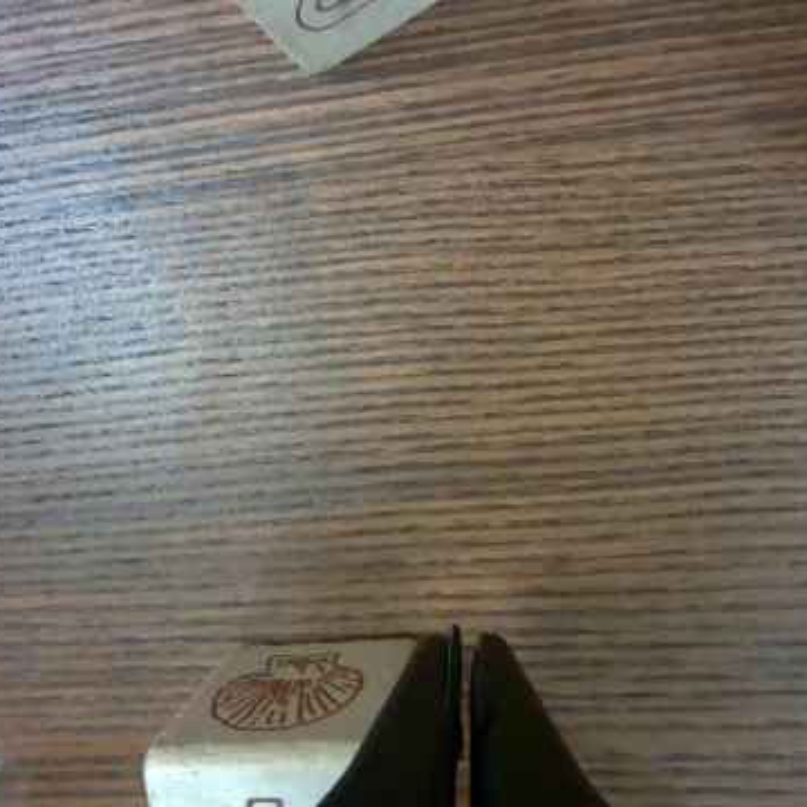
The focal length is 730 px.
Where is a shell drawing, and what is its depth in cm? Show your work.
Location: (288, 696)
Edge pixels: (215, 695), (358, 689)
Size in the image = sqrt((358 - 215)**2 + (695 - 689)**2) = 143 px
Physical size ~ 2.0 cm
Depth = focal length * physical size / size in the image = 730 * 2.0 / 143 = 10.2 cm
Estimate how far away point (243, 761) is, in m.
0.086
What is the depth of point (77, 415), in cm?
11.4
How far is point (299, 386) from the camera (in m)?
0.110
